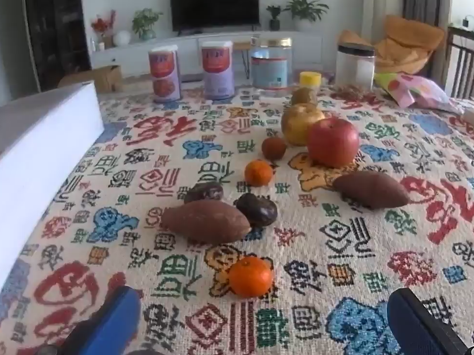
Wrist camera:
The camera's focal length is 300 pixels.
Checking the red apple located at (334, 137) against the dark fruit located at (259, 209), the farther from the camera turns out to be the red apple.
